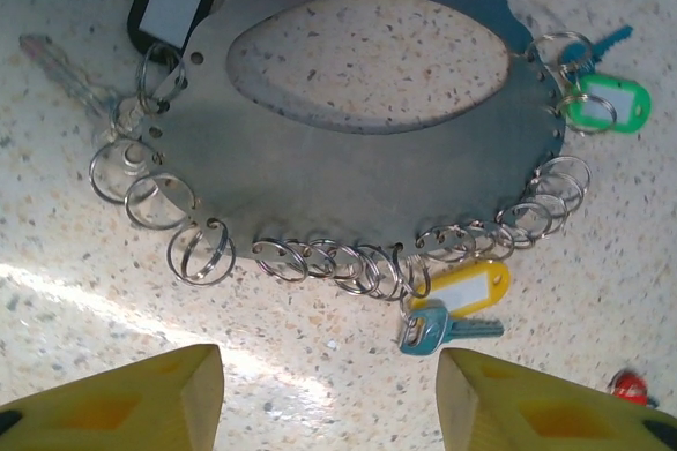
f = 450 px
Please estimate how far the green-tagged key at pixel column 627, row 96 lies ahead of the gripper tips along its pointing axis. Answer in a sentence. Depth-wise, along the approach, the green-tagged key at pixel column 627, row 96 lies in front of the fingers by 0.139m.
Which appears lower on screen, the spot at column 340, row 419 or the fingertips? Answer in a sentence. The spot at column 340, row 419 is lower in the photo.
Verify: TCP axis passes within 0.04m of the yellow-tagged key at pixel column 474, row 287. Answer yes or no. no
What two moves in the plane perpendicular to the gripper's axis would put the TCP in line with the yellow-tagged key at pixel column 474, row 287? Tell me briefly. Go 0.064m to the right and 0.050m down.
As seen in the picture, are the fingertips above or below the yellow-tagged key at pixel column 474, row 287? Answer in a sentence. In the picture, the fingertips are below the yellow-tagged key at pixel column 474, row 287.
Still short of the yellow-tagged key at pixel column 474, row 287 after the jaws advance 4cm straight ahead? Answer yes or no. yes
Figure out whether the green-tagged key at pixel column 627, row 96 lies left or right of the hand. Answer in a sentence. Horizontally, the green-tagged key at pixel column 627, row 96 is offset from the gripper to the right.
